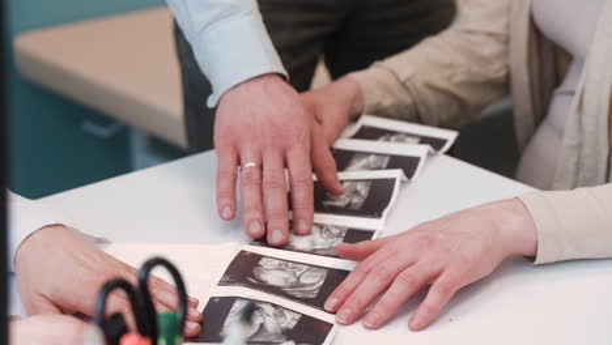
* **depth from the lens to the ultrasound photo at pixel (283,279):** 1084 millimeters
